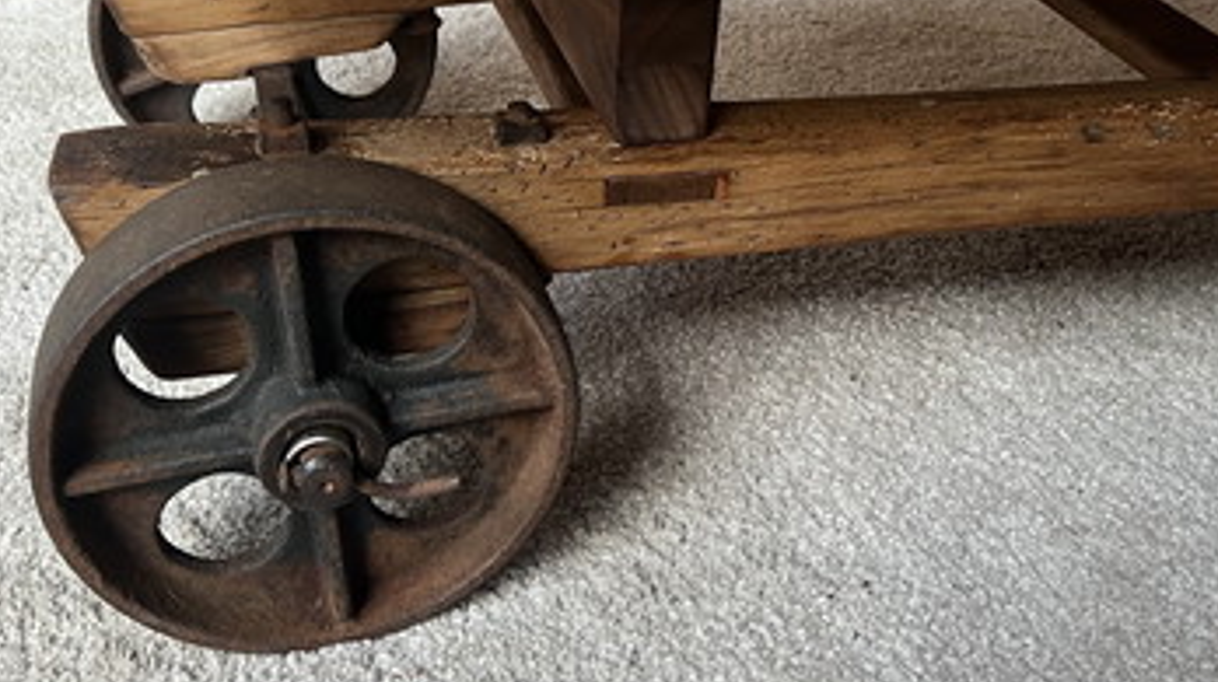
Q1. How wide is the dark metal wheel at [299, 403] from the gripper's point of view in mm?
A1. 206 millimetres

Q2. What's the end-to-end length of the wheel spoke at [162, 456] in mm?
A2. 70 millimetres

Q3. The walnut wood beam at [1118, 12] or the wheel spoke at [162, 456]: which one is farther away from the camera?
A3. the walnut wood beam

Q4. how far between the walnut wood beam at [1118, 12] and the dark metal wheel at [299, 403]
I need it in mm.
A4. 440 millimetres

